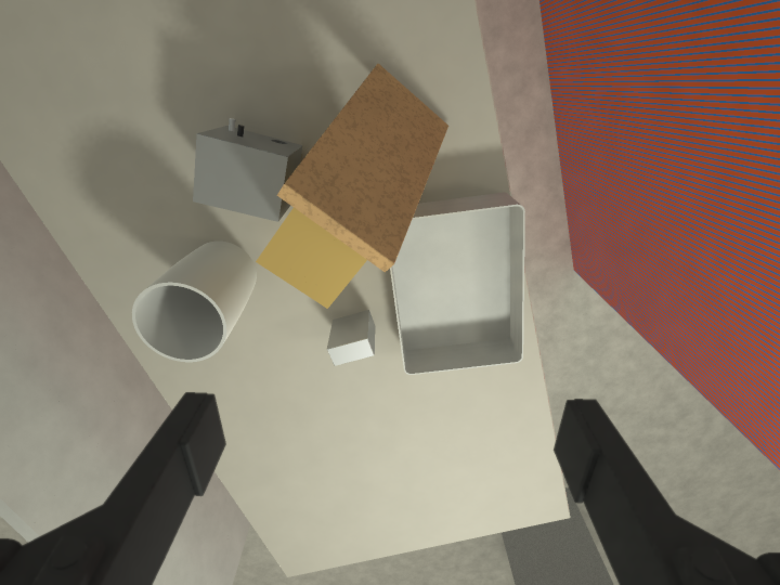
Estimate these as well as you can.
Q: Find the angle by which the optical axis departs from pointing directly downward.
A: about 26°
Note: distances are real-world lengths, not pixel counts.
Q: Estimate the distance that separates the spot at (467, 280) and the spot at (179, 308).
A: about 34.6 centimeters
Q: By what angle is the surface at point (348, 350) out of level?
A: about 1°
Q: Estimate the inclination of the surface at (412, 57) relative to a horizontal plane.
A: about 0°
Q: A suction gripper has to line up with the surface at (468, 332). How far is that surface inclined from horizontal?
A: about 0°
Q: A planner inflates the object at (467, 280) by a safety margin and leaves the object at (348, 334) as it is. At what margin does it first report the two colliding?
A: about 3.2 centimeters
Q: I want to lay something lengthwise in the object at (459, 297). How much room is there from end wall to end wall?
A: about 19.9 centimeters
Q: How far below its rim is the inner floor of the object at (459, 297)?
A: about 5.3 centimeters
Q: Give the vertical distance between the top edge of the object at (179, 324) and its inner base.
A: about 12.3 centimeters
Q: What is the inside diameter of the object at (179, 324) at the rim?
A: about 8.3 centimeters
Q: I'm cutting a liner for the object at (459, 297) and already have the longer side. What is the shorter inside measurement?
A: about 14.6 centimeters
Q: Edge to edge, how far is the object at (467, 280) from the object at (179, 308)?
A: about 16.5 centimeters
